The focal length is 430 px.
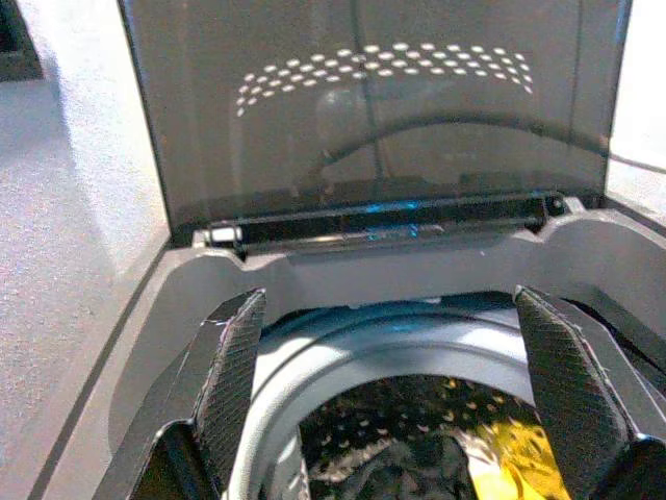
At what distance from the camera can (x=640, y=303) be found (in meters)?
0.35

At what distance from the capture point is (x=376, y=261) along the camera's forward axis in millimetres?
406

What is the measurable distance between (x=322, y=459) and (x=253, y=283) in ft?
1.06

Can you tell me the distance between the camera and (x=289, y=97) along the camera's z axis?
37.1 centimetres

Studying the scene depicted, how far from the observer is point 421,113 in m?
0.39

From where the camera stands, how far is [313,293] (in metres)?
0.42

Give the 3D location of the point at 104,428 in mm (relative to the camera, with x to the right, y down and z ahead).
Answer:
(-118, 92, 214)

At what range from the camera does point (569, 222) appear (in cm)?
38.7

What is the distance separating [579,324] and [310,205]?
342mm

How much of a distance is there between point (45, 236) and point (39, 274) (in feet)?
0.14

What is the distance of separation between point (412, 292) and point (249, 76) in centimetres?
25.3

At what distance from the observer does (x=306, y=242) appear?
40.3 cm

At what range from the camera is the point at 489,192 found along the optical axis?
0.42m

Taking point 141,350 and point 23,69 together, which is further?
point 23,69

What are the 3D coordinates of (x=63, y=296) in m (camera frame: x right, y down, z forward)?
(-0.306, 0.054, 0.474)

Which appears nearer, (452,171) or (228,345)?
(228,345)

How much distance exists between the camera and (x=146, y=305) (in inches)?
12.02

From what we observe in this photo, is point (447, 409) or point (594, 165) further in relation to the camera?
point (447, 409)

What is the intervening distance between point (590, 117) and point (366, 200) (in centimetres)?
22.2

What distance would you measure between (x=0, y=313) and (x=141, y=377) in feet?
0.71

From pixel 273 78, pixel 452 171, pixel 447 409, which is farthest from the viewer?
pixel 447 409

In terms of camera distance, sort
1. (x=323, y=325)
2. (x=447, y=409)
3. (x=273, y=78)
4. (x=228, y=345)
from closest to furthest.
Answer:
(x=228, y=345) → (x=273, y=78) → (x=323, y=325) → (x=447, y=409)

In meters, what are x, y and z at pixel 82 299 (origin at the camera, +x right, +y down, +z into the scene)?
(-0.306, 0.061, 0.509)
